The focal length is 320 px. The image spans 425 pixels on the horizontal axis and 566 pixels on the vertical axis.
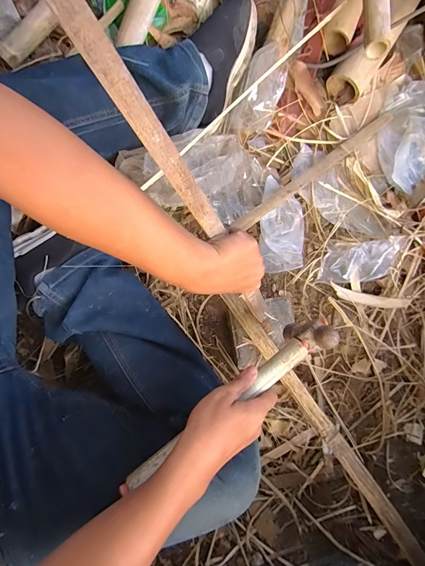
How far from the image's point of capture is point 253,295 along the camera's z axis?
438mm

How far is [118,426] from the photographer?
1.293 ft

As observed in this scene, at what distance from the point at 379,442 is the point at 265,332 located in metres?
0.257

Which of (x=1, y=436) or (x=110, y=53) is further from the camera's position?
(x=1, y=436)

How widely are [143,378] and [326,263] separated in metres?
0.367

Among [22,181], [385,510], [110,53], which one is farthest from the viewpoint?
[385,510]

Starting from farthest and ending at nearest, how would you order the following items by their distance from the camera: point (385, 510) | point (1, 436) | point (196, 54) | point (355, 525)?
point (196, 54)
point (355, 525)
point (385, 510)
point (1, 436)

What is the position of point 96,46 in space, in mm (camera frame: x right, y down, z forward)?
(-80, -164, 221)

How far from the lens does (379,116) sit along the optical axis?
2.207ft

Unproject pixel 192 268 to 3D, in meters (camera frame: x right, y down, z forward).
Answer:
(-0.020, -0.014, 0.314)

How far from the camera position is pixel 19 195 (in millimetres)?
214

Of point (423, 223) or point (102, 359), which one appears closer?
point (102, 359)

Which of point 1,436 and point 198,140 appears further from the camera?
point 198,140

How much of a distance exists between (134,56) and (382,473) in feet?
2.546

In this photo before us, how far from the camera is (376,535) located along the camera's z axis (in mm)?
483

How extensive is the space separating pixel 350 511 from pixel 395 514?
81 millimetres

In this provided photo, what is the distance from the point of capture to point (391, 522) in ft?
1.393

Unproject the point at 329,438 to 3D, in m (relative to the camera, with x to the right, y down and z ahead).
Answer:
(0.163, 0.217, 0.444)

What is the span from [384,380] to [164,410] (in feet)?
1.171

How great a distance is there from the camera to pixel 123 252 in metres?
0.279

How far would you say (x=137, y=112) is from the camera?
255 millimetres

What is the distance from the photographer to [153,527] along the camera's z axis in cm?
28.6

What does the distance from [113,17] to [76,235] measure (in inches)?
23.60
